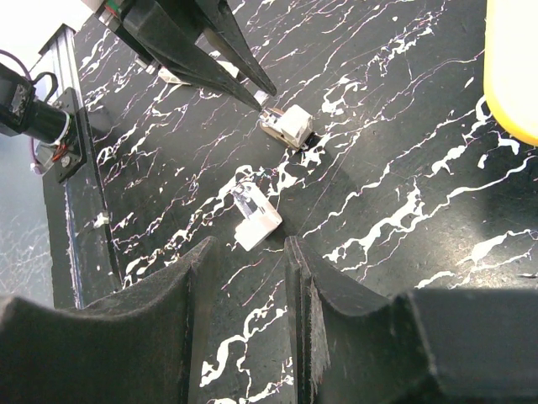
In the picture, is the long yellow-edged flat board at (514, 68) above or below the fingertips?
above
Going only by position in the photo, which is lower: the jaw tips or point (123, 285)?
point (123, 285)
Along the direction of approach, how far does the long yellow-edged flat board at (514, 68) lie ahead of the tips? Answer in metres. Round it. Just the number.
0.03
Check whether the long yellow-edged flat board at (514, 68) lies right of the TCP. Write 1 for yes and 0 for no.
1
